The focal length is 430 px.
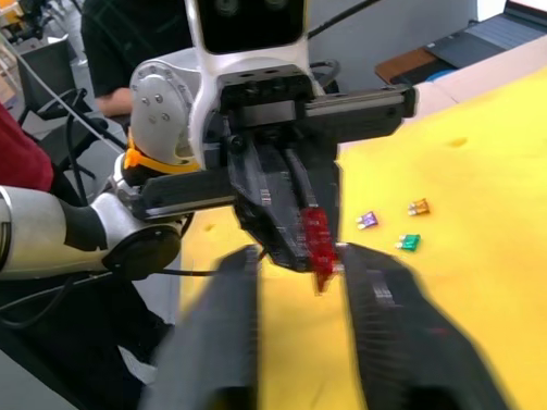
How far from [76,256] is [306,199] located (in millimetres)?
261

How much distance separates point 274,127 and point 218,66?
0.123ft

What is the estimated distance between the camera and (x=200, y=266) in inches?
18.68

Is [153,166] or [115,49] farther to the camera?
[115,49]

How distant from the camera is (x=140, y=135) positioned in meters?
0.29

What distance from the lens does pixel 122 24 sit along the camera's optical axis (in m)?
0.96

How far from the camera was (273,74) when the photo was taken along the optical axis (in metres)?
0.17

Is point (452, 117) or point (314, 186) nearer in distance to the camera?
point (314, 186)

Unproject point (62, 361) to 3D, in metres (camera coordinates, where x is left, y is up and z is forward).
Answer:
(0.443, -0.329, 0.852)

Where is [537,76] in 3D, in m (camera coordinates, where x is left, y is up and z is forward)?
(-0.325, 0.158, 0.529)

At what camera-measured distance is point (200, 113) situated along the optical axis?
0.18 metres

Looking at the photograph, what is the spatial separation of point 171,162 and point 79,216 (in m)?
0.10

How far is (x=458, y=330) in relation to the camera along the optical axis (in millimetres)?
69

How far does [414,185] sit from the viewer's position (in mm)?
453

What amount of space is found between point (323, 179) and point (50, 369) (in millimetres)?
925

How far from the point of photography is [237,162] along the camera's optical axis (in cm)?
15.0

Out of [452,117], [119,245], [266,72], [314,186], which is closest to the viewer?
[314,186]

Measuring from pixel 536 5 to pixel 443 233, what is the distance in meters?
1.06

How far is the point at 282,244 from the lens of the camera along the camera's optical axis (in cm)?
11.1

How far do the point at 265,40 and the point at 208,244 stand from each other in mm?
363

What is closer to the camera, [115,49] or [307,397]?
[307,397]

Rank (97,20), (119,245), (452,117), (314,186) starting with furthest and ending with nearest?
(97,20) > (452,117) > (119,245) > (314,186)

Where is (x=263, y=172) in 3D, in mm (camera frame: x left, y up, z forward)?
(3, 10, 136)
